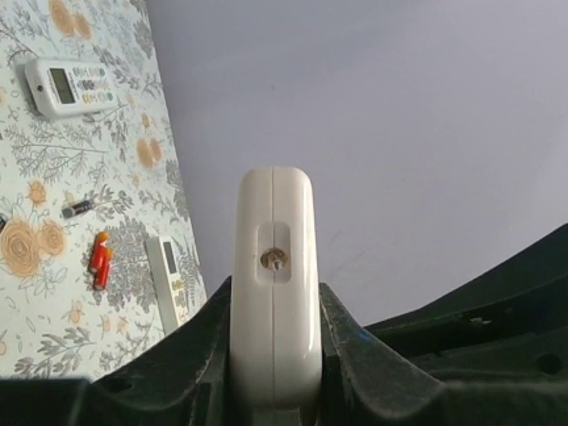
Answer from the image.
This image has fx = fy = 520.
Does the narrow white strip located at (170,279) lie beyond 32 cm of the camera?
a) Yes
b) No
a
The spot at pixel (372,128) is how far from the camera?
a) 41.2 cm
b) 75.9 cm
b
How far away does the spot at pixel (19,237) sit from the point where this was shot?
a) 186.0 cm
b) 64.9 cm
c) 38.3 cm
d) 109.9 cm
c
